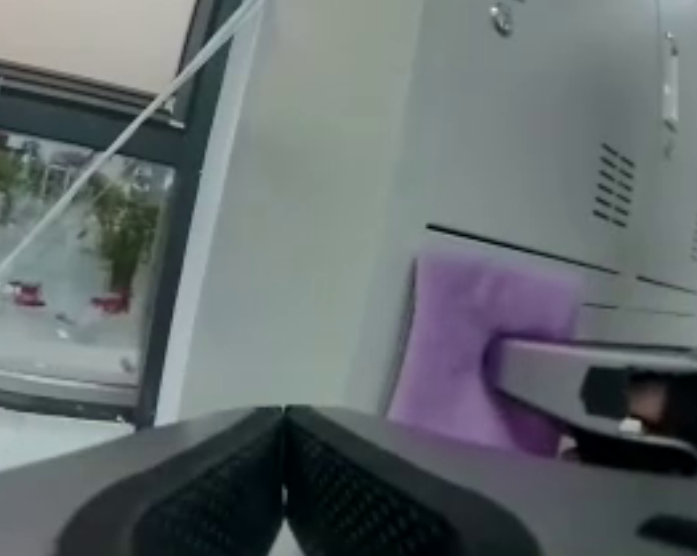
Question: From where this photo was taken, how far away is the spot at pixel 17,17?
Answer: ~23.7 inches

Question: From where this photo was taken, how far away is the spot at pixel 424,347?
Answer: ~8.3 inches

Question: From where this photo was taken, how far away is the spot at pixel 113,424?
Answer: ~32.0 inches

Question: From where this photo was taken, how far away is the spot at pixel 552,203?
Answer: ~11.0 inches

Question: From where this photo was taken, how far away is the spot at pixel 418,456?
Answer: ~3.5 inches

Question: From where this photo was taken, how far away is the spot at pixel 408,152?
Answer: ~8.2 inches

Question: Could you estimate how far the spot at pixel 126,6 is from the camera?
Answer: ~28.3 inches

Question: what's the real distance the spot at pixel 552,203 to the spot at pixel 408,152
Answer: ~5.4 inches

